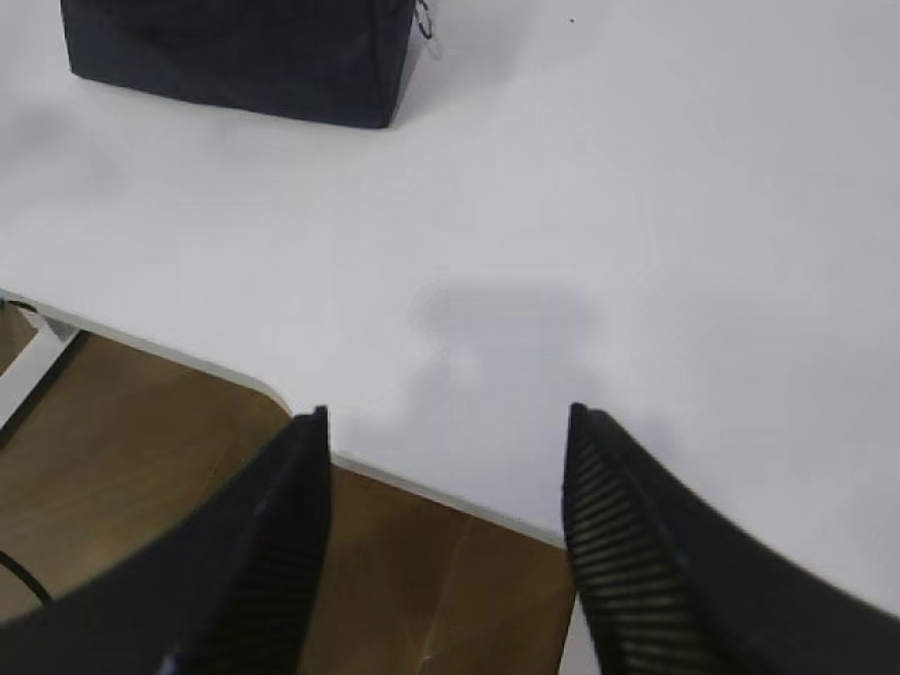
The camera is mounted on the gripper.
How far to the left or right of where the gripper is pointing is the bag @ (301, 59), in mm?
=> left by 87mm
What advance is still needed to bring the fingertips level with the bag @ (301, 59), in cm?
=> approx. 38.5cm
